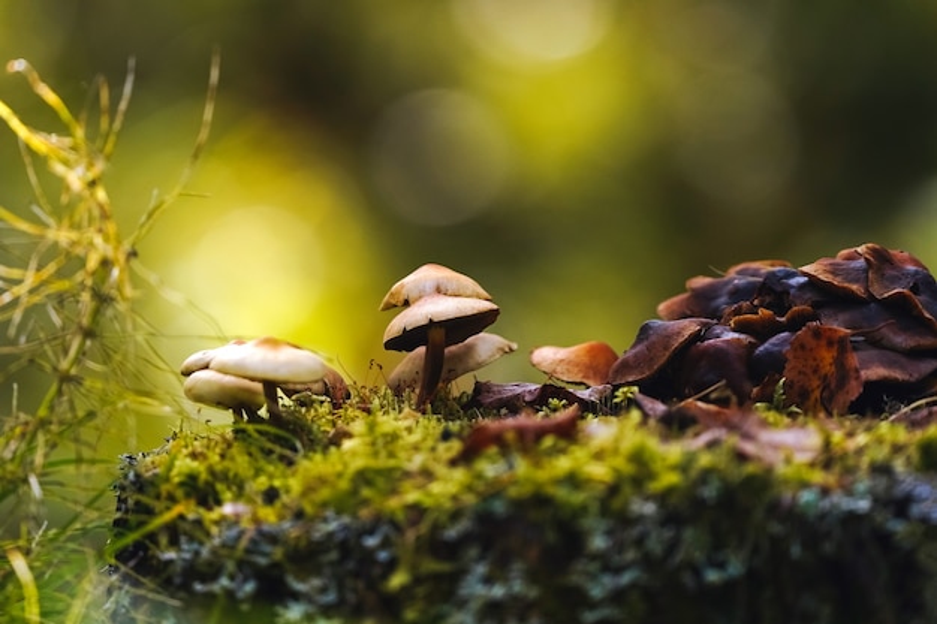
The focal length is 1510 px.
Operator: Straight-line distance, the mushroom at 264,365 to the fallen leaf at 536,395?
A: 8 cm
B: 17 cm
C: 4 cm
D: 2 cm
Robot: A
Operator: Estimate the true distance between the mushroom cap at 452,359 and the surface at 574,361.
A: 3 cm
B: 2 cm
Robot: A
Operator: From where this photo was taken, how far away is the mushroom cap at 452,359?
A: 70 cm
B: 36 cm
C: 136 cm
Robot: B
